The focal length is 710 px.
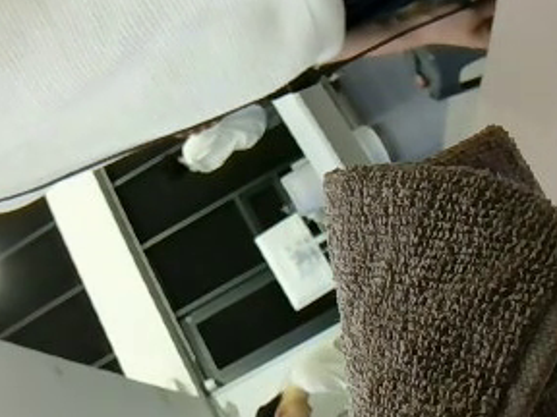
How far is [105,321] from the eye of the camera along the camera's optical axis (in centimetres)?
569.6

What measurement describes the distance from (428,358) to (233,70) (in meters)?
0.512

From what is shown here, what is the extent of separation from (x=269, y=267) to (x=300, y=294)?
2.362ft

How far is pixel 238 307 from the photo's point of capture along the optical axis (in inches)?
231.55

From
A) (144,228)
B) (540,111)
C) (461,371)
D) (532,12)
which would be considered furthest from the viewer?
(144,228)

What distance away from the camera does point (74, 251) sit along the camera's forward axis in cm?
585.6

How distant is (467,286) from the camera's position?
0.120 metres

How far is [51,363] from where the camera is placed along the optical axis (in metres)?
3.795

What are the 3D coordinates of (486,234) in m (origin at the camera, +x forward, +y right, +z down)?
(0.122, 0.037, 0.004)

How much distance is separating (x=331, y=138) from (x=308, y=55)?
155.8 centimetres

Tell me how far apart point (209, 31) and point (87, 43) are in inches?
3.82

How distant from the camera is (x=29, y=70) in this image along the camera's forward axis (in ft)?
1.703

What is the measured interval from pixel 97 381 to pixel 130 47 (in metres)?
4.058

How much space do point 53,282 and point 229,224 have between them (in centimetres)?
158.1

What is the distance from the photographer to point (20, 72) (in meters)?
0.518

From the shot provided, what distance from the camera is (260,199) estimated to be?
19.609 feet

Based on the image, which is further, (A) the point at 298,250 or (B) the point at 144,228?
(B) the point at 144,228

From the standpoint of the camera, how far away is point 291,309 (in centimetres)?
582.8

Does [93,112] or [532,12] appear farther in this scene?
[93,112]

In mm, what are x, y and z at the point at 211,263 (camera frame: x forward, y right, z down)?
(5944, -564, 460)

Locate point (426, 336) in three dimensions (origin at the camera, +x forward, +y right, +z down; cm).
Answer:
(11.9, 2.6, 2.2)

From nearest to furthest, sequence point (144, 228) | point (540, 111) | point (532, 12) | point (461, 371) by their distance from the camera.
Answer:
point (461, 371) < point (532, 12) < point (540, 111) < point (144, 228)
